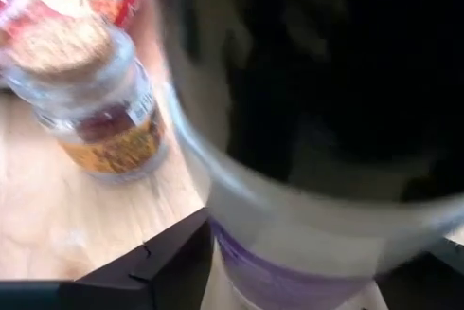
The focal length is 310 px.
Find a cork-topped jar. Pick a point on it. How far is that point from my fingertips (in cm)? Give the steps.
Where the fingertips would meet: at (287, 218), depth ≈ 10.9 cm
Cork-topped jar: at (76, 73), depth ≈ 9.2 cm
Ahead = object depth - fingertip depth = 9.2 - 10.9 = -1.7 cm
Right of the fingertips ≈ -6.5 cm
Down from the fingertips ≈ -4.6 cm
Total distance = √(ahead² + right² + down²) = √((-1.7)² + (-6.5)² + (-4.6)²) = 8.1 cm
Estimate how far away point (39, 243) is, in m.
0.125
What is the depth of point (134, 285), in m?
0.056
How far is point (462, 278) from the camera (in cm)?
6.0
